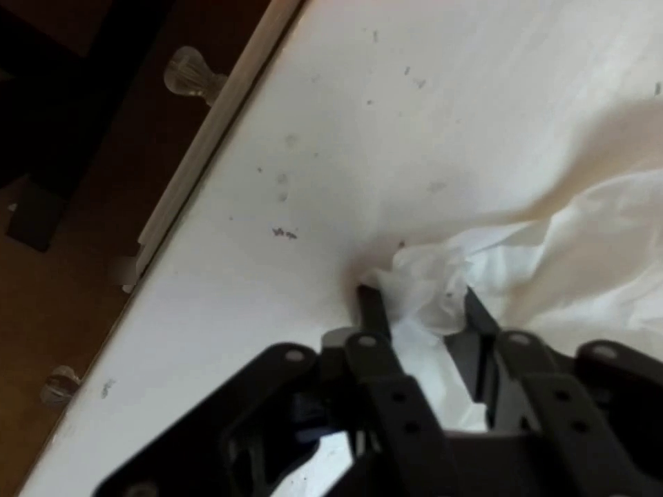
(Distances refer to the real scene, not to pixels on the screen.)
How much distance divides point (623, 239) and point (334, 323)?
0.325 ft

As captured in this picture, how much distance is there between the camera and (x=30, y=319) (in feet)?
3.666

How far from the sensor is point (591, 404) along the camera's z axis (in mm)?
96

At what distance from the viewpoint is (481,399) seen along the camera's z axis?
14.4 centimetres

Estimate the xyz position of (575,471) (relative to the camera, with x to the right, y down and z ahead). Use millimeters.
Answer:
(37, 34, 77)

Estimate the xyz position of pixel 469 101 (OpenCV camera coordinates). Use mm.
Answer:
(41, -44, 153)

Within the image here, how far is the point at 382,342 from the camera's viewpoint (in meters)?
0.127

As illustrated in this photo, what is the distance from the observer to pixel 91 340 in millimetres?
1159

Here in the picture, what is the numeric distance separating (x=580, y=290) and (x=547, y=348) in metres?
0.050

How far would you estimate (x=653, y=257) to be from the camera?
165 millimetres

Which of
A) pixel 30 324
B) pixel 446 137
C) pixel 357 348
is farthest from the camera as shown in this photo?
pixel 30 324

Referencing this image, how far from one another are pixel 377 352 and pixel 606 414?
2.14 inches

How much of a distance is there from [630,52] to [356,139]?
0.085m

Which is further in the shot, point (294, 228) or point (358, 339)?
point (294, 228)

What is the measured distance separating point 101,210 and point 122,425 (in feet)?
3.124

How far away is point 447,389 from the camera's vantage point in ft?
0.583

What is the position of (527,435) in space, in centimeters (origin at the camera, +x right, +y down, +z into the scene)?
(3.8, 3.6, 9.8)

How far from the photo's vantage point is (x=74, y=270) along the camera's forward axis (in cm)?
108.4

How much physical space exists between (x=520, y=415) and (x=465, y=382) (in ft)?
0.151

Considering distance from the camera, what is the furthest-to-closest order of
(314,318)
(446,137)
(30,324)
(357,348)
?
1. (30,324)
2. (314,318)
3. (446,137)
4. (357,348)

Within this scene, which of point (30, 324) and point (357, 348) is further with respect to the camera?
point (30, 324)

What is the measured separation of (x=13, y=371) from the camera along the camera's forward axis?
1.166m

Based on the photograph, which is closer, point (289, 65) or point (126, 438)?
point (289, 65)
